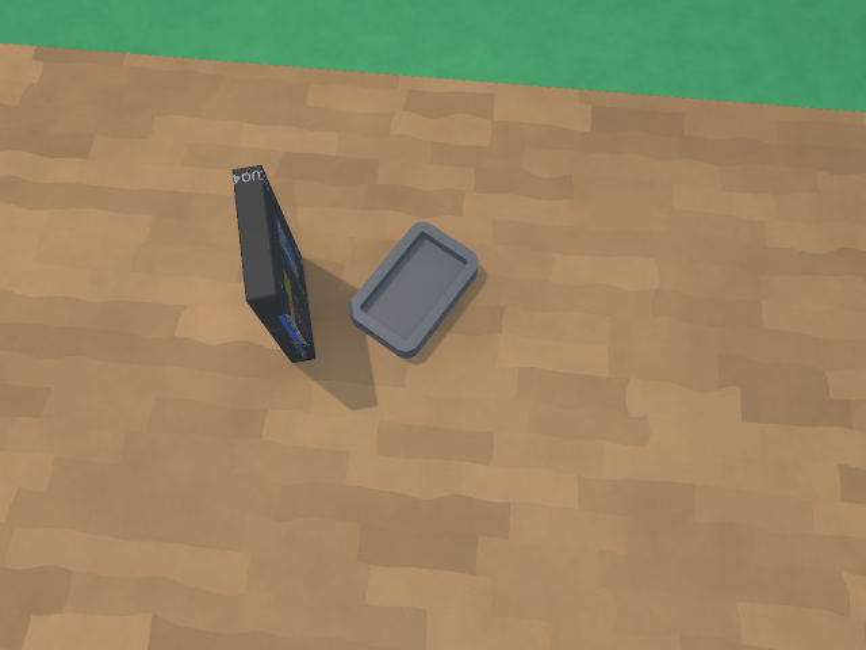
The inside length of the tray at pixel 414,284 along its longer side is 2.5 in.
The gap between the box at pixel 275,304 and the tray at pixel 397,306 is 1.0 in.
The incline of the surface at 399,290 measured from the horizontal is 0°.
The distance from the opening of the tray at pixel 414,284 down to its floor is 0.3 in.
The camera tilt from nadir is 20°.
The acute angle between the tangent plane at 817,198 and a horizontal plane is 0°.
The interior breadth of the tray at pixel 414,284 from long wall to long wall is 1.4 in.
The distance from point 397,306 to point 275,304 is 4.1 in.
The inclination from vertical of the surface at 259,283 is 90°.
